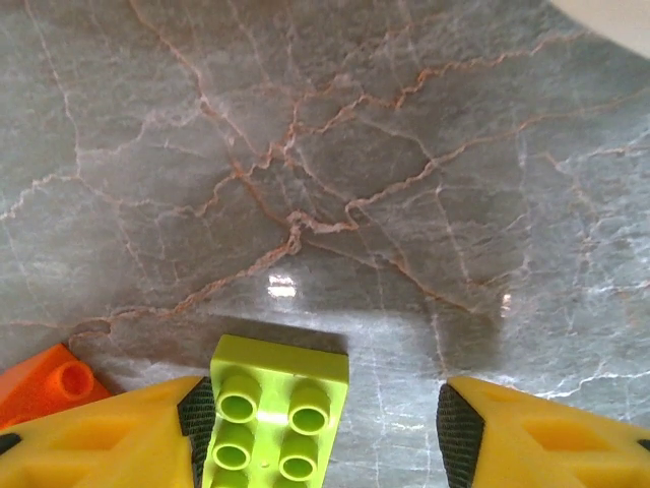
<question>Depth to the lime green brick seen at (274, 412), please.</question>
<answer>9.3 cm</answer>
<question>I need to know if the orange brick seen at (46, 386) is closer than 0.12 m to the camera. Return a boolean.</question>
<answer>True</answer>
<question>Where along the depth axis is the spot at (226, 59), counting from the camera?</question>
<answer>7.1 cm</answer>
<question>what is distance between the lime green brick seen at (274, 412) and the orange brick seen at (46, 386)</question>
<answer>5.3 cm</answer>
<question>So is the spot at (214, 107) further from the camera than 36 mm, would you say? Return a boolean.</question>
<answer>True</answer>
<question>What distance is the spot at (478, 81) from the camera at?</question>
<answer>7.0 cm</answer>
